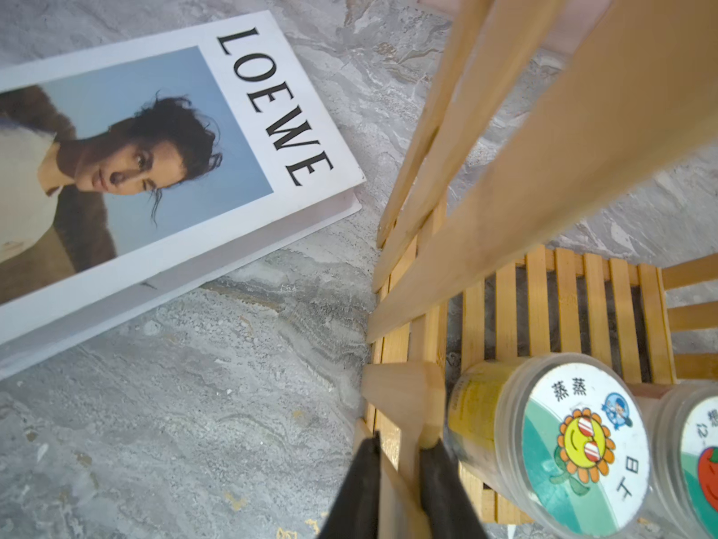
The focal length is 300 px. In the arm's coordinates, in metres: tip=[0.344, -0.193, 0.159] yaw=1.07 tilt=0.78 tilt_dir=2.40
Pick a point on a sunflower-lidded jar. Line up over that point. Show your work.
Sunflower-lidded jar: at (546, 433)
Going straight down, the gripper lands at: (400, 446)
Gap right in the image ≈ 0.079 m
Gap up in the image ≈ -0.006 m (measured parallel to the ground, though from here the point appears above the landing spot)
Image right, in the arm's axes = (cos(yaw), sin(yaw)) = (cos(1.07), sin(1.07)) = (0.480, 0.877)
Image up, in the arm's axes = (-sin(yaw), cos(yaw)) = (-0.877, 0.480)
Move = gap right × image right + gap up × image up = 0.079 × (0.480, 0.877) + (-0.006) × (-0.877, 0.480) = (0.043, 0.066) m
Target = tip + move = (0.344, -0.193) + (0.043, 0.066) = (0.387, -0.127) m
Distance to move = √(0.043² + 0.066²) = 0.079 m
Lined up before moving (within 0.02 m)? 0.079 ≥ 0.02, so no
